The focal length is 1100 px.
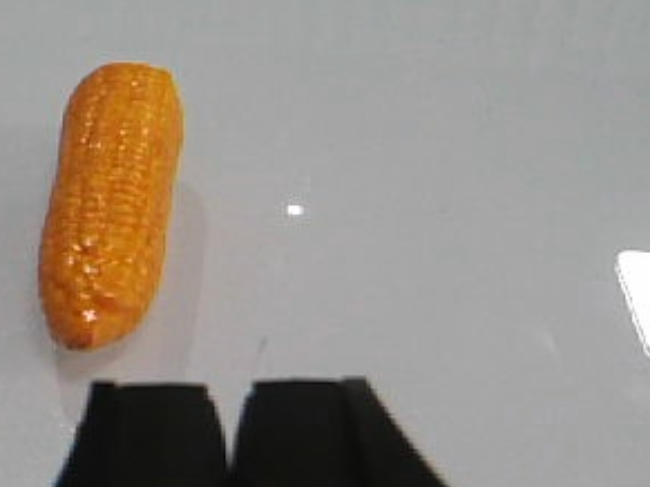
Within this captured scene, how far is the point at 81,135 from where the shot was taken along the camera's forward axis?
0.364 m

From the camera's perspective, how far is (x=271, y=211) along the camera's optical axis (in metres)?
0.411

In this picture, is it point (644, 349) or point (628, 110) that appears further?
point (628, 110)

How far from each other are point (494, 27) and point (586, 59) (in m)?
0.049

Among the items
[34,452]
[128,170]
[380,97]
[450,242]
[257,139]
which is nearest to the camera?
[34,452]

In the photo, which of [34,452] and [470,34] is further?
[470,34]

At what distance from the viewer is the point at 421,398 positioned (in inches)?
13.51

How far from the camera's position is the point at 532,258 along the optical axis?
407mm

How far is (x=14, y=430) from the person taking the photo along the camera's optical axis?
312 mm

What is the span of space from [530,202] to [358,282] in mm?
90

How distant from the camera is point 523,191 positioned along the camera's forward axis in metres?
0.441

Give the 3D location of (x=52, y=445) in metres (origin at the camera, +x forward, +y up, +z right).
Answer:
(0.309, -0.057, -0.077)

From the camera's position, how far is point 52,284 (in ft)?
1.061

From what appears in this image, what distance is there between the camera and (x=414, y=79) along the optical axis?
50.6cm

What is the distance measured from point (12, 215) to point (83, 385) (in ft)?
0.296

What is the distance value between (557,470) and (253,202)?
14.9 cm

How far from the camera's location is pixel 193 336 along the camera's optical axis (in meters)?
0.352

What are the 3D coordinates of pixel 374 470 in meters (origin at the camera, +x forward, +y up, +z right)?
(0.096, -0.019, 0.004)

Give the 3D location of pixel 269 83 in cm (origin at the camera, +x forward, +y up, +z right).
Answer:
(48.9, 7.1, -2.5)

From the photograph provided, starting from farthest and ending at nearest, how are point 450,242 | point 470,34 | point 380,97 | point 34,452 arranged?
point 470,34 → point 380,97 → point 450,242 → point 34,452

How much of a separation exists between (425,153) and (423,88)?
55mm

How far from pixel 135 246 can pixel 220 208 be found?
0.078 m
